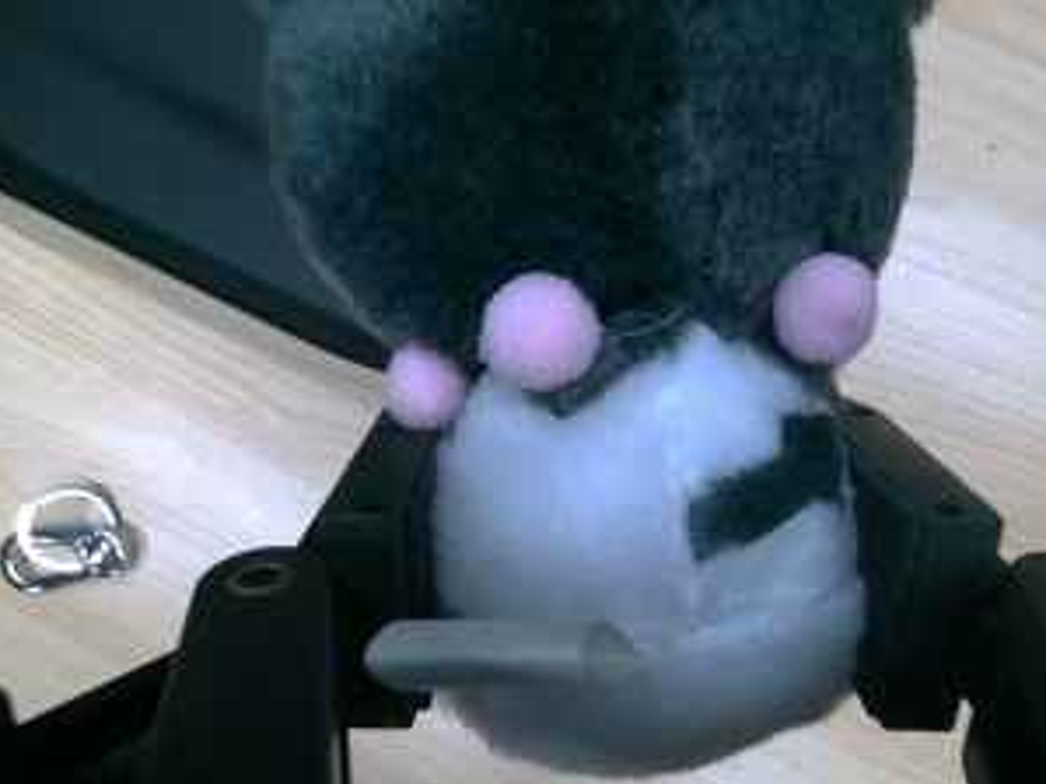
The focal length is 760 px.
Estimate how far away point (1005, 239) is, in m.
0.254
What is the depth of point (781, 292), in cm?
7.5
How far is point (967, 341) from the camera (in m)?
0.254
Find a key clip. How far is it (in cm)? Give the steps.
Location: (54, 554)
Edges: (1, 551), (120, 524)
Size in pixels = sqrt((120 - 1)^2 + (551 - 524)^2) = 122 px
True size ≈ 4.5 cm
Distance = focal length * true size / size in pixels = 760 * 4.5 / 122 = 28.0 cm
